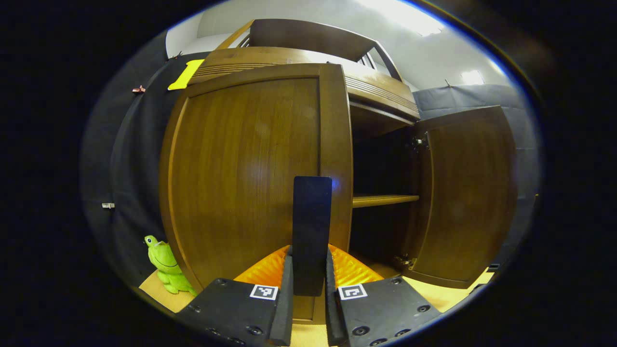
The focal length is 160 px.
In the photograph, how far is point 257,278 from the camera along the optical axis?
77mm

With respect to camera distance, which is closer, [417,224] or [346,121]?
[346,121]

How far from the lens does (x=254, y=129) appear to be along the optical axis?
0.558 ft

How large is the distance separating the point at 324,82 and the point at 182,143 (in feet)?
0.726

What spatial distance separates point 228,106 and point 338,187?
0.603 ft

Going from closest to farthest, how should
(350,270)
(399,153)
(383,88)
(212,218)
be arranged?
(350,270)
(212,218)
(383,88)
(399,153)

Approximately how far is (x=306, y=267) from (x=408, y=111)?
0.422 metres

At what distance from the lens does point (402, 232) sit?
37.1 centimetres

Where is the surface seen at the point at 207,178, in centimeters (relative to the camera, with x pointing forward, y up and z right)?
(16.6, -0.5, -12.6)

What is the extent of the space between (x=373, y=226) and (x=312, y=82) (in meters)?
0.549

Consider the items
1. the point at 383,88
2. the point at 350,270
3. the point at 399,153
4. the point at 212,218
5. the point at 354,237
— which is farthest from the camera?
the point at 354,237

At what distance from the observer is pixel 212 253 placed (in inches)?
6.31

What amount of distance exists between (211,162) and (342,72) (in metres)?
0.228

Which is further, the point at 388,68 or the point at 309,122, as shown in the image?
the point at 388,68

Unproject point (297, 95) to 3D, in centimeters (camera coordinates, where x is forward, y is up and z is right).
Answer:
(17.3, 11.6, -1.2)

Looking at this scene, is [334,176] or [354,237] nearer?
[334,176]

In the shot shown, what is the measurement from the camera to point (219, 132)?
16.8 centimetres

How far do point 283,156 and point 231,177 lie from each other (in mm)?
68

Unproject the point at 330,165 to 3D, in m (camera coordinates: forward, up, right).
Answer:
(0.167, 0.012, 0.026)

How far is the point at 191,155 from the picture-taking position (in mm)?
165

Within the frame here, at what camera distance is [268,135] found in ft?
0.561

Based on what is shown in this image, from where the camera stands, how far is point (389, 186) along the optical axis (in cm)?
44.2

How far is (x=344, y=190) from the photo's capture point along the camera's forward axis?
162 millimetres
